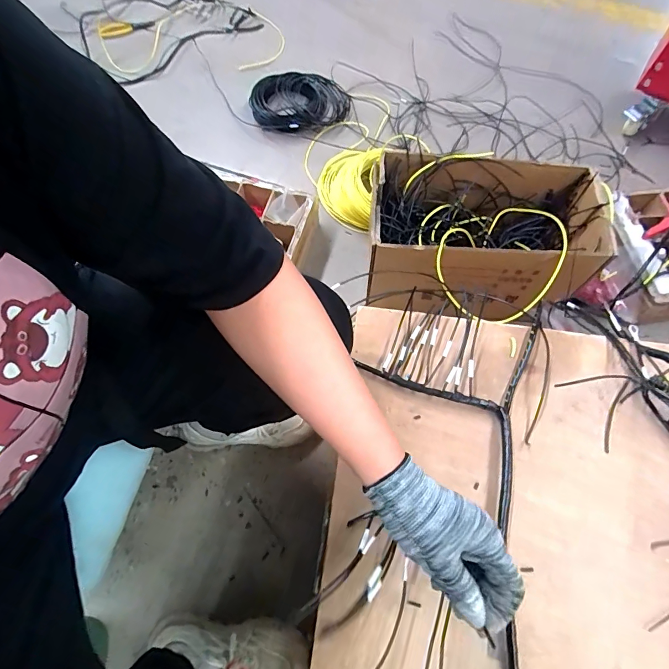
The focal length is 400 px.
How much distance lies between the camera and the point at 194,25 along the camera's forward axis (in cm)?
126.9

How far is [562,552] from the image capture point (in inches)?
17.18

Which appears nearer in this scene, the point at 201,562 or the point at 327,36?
the point at 201,562

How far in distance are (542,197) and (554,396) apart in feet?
1.486

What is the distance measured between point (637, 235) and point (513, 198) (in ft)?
0.942

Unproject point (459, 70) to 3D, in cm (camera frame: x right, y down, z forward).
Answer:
(36.8, -77.6, 118.9)

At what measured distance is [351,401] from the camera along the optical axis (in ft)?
1.071

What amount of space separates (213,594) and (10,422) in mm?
607

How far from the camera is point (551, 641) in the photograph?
411mm

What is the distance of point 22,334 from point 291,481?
60.4 cm

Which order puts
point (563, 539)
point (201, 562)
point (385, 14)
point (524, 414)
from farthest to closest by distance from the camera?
point (385, 14)
point (201, 562)
point (524, 414)
point (563, 539)

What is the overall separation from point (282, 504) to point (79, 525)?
33.2 centimetres

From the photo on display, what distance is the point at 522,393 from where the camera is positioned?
509 millimetres

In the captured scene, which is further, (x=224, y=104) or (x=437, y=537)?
(x=224, y=104)

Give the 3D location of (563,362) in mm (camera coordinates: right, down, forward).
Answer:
(293, 36, 519)

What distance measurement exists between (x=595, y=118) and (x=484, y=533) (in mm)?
1188

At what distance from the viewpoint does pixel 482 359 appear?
20.59 inches

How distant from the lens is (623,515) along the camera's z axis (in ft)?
1.490

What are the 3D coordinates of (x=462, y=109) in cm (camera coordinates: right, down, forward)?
(35.7, -62.8, 113.0)

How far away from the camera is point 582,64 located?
124.1 cm

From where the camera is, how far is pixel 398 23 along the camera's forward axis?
126.1 centimetres

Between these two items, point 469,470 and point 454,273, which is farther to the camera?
point 454,273

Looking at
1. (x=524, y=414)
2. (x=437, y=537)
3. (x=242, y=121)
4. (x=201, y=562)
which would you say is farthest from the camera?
(x=242, y=121)
